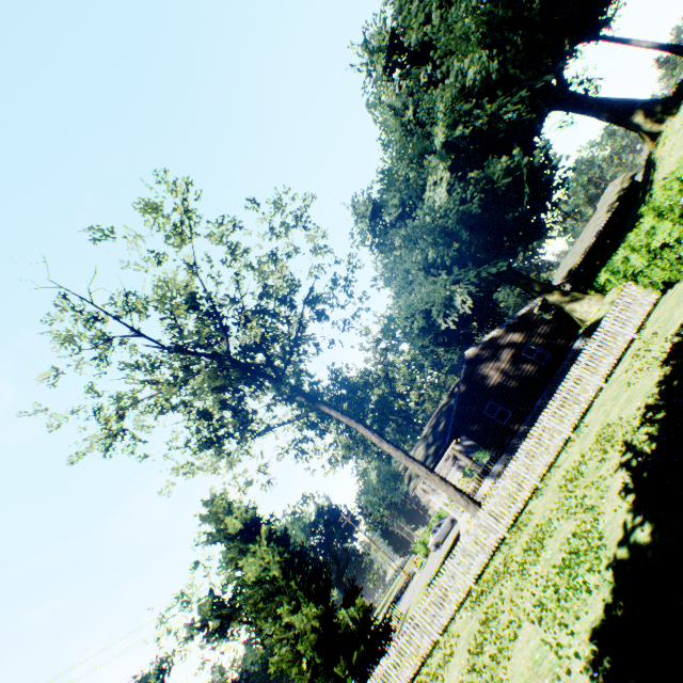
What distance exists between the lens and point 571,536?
28.0 ft

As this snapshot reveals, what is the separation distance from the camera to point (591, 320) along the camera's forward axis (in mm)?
29609

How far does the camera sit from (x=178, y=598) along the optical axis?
38.3 m

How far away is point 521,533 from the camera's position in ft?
41.9

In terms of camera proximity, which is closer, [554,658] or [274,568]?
[554,658]

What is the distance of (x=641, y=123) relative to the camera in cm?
3045

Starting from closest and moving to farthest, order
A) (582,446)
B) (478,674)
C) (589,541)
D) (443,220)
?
(589,541) < (478,674) < (582,446) < (443,220)

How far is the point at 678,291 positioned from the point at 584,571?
11.8 metres

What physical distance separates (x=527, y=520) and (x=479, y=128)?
3115 centimetres

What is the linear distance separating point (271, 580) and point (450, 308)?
25.7 meters

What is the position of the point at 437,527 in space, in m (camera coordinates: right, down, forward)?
(10.33, 20.14, 36.94)

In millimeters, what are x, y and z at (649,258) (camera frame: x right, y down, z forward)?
(11875, -3190, 13172)

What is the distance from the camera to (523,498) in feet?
50.4

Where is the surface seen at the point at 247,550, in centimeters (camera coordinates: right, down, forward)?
(-659, 1456, 2383)

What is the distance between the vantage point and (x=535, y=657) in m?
6.85

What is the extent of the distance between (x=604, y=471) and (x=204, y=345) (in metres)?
16.3

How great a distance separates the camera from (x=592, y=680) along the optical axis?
505 centimetres

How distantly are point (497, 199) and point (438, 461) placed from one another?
75.9 ft

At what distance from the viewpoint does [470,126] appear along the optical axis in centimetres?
2741

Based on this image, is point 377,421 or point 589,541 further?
point 377,421

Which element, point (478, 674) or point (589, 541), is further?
point (478, 674)

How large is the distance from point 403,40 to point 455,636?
4309cm

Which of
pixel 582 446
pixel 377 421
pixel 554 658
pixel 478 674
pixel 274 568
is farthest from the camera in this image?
pixel 377 421
